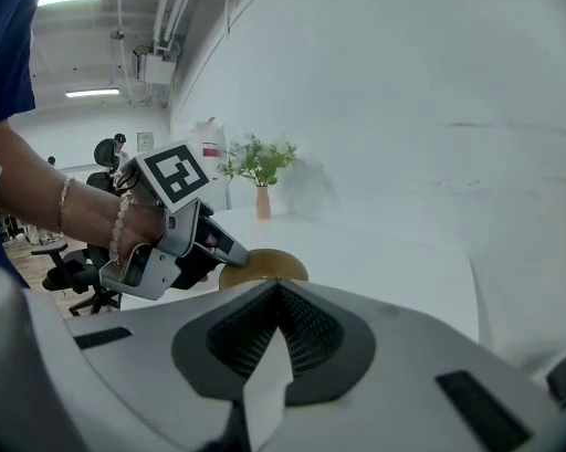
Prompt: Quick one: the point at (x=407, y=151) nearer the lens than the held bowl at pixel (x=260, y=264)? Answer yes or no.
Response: No.

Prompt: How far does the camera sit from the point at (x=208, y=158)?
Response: 109.2 cm or so.

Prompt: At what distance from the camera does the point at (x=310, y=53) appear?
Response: Looks like 42.5 cm.

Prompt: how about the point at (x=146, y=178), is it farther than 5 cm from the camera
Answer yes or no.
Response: Yes.

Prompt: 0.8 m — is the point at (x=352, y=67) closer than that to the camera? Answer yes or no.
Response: Yes.

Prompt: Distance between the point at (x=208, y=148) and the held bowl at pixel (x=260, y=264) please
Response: 114.5 cm or so.

